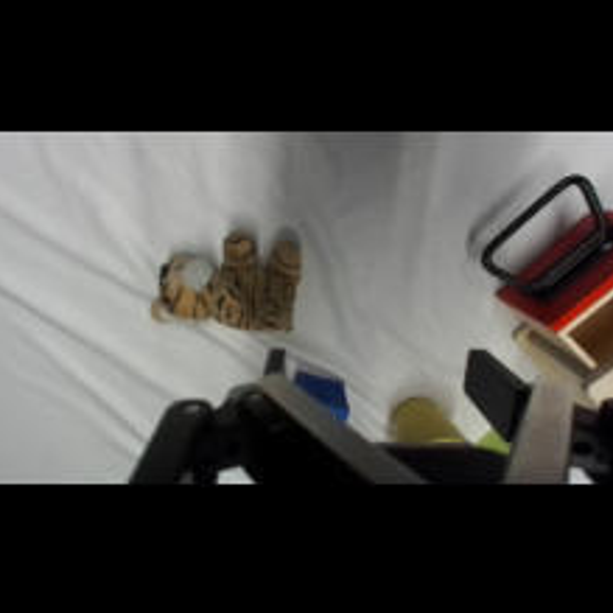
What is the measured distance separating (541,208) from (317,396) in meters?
0.277

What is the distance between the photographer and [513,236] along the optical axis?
1.119ft

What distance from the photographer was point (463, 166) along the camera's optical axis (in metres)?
0.318

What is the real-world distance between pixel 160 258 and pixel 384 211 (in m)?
0.227

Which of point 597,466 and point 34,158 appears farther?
point 34,158

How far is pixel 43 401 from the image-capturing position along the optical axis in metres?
0.399

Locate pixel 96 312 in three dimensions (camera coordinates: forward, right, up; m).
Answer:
(0.361, -0.222, -0.006)

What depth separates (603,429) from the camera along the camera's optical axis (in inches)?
3.97

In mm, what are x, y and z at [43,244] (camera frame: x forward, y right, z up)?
(336, -258, 61)

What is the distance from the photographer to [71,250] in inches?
13.31

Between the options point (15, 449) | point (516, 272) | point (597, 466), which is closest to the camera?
point (597, 466)

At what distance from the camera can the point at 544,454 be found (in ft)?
0.246

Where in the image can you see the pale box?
(580, 337)

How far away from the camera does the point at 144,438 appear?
0.419 metres

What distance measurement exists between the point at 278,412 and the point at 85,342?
362 millimetres

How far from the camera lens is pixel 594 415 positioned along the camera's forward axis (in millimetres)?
105

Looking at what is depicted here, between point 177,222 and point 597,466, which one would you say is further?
point 177,222

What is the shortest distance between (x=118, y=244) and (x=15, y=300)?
132mm
